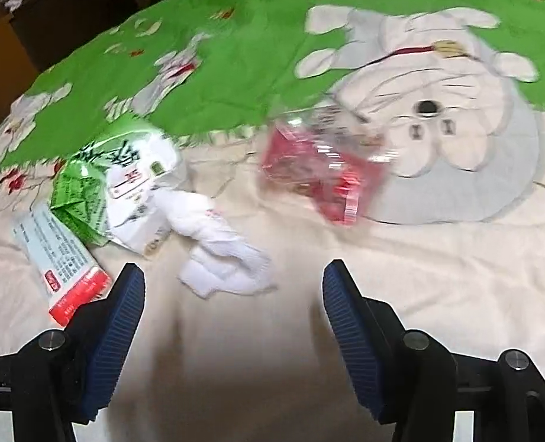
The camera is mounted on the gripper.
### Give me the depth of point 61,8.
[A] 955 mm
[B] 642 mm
[A] 955 mm

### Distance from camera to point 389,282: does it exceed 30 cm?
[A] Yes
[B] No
[B] No

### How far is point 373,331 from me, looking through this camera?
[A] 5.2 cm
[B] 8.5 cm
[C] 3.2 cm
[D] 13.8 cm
[B] 8.5 cm

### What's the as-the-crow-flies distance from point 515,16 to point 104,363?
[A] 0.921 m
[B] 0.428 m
[B] 0.428 m

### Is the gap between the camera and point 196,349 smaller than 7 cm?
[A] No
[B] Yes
[A] No

